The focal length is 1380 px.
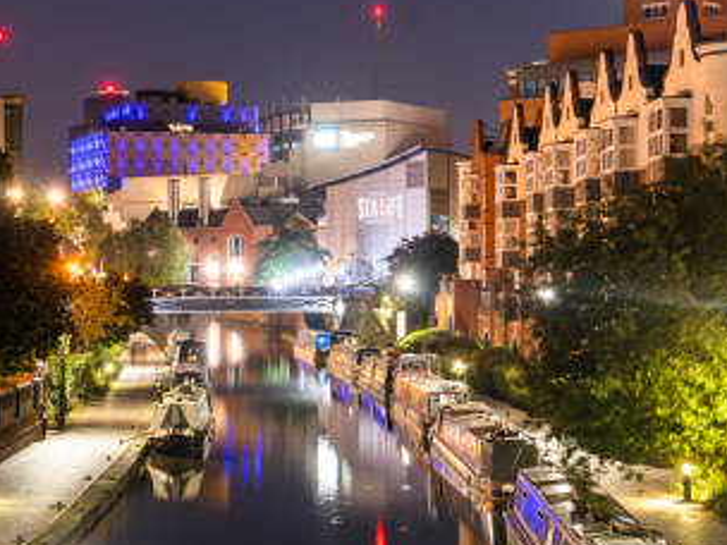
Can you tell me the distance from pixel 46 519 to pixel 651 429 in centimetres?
1586

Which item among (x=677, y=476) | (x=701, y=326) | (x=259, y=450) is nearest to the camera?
(x=701, y=326)

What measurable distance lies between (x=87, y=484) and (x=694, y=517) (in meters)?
18.6

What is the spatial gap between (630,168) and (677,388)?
3573 centimetres

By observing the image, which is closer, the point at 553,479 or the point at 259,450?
the point at 553,479

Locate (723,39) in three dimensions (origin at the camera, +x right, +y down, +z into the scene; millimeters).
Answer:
(14993, -9732, 58049)

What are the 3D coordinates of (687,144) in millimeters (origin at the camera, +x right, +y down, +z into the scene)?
(13798, -5461, 59312)

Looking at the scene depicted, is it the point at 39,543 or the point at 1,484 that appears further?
the point at 1,484

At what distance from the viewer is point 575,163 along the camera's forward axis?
76.2 m

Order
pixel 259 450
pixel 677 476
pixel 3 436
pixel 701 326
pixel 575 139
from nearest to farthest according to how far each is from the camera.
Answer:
1. pixel 701 326
2. pixel 677 476
3. pixel 3 436
4. pixel 259 450
5. pixel 575 139

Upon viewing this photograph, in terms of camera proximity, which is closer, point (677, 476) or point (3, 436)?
point (677, 476)

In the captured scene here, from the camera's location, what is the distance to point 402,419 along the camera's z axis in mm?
67190

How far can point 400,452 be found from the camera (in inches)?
2359

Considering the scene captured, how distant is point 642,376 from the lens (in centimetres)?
3235

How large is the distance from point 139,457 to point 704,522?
23.4 metres

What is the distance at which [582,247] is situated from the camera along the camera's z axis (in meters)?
36.0

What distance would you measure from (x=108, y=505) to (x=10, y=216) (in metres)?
9.53

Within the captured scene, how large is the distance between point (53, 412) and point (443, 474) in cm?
1934

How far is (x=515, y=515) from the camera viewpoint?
120ft

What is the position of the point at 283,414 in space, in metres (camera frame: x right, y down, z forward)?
(-4.34, 7.69, 74.38)

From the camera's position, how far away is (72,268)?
67.2 meters

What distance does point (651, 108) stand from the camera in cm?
6173

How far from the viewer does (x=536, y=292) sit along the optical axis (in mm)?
42515
